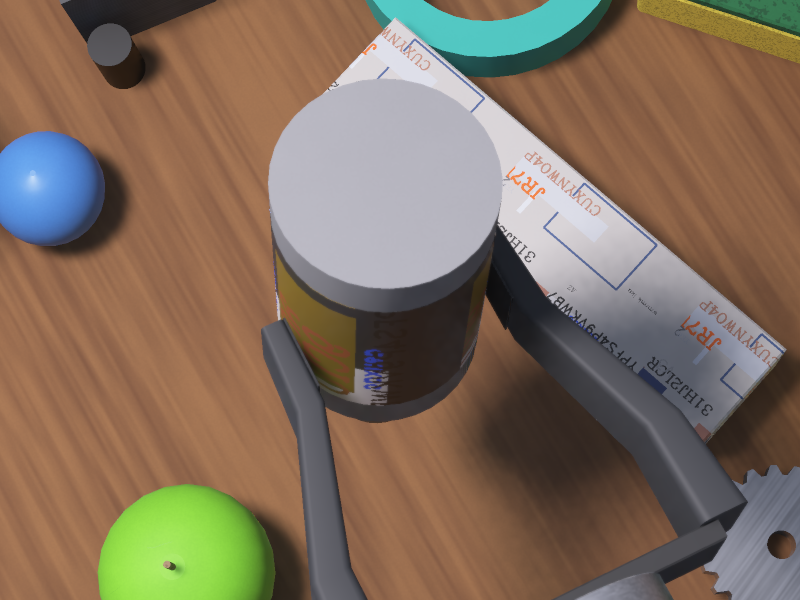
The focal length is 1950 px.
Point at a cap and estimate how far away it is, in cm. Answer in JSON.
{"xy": [116, 56], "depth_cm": 72.9}
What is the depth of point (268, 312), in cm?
73.3
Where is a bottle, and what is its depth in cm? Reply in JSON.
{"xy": [384, 242], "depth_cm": 48.8}
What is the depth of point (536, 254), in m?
0.696
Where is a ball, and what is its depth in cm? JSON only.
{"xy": [49, 188], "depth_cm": 70.6}
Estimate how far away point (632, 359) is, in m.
0.686
